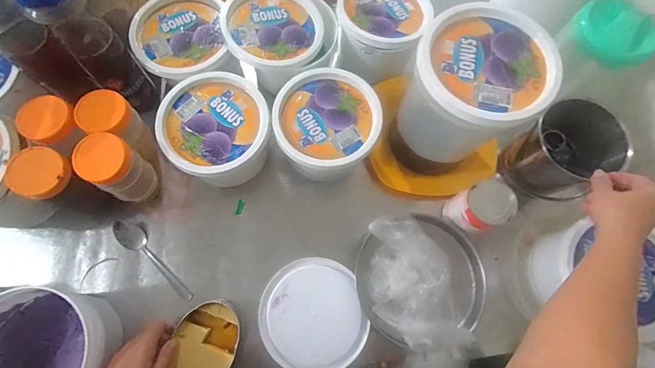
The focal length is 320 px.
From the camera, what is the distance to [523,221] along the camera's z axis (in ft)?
1.897

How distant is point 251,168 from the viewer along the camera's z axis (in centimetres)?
58.9

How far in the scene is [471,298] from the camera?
525mm

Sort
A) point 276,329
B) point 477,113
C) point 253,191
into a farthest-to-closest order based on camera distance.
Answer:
point 253,191
point 276,329
point 477,113

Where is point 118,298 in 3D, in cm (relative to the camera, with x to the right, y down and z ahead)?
(-34.0, 18.7, 50.5)

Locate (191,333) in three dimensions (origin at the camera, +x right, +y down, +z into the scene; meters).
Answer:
(-0.207, 0.227, 0.475)

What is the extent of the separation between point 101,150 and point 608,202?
665 mm

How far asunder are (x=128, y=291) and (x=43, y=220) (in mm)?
194

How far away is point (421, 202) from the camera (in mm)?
603

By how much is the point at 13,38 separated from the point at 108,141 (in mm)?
225

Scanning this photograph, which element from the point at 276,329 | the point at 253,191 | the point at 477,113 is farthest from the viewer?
the point at 253,191

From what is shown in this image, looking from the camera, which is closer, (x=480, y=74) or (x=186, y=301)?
(x=480, y=74)

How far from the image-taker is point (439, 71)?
0.405m

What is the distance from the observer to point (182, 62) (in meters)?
0.541

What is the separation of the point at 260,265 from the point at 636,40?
0.682 metres

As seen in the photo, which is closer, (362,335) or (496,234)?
(362,335)

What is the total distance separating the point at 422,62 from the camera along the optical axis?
40.9cm

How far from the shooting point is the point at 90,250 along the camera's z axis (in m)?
0.528

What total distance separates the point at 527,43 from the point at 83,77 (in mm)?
662

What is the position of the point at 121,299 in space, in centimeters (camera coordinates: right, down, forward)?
(-33.4, 18.7, 50.4)

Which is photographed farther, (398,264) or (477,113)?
(398,264)

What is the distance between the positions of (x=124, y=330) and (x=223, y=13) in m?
0.541

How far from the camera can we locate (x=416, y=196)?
604 mm
